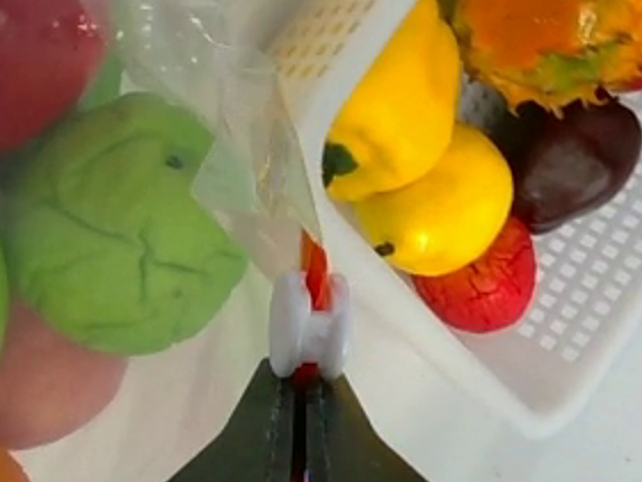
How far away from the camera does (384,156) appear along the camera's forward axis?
37.0 centimetres

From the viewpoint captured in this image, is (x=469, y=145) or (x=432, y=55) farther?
(x=469, y=145)

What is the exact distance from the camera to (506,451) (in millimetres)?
629

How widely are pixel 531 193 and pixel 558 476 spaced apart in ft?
1.05

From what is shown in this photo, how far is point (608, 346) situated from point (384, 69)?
0.21m

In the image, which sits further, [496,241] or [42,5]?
[496,241]

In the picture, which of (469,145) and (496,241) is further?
(496,241)

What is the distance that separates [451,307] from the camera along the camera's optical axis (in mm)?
453

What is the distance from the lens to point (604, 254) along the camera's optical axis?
0.49 meters

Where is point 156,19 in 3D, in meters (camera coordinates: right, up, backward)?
(-0.065, 0.088, -0.357)

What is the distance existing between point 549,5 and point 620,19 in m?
0.03

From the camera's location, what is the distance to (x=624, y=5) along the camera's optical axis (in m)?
0.37

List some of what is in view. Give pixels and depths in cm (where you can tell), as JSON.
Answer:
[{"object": "white tray", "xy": [544, 448]}, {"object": "white slider", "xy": [309, 327], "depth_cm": 13.4}]

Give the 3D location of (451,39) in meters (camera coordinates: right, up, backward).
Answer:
(0.057, 0.087, -0.391)

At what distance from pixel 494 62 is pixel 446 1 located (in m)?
0.04

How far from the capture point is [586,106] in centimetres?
45.4

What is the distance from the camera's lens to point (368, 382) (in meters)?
0.51

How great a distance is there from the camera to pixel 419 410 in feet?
1.81
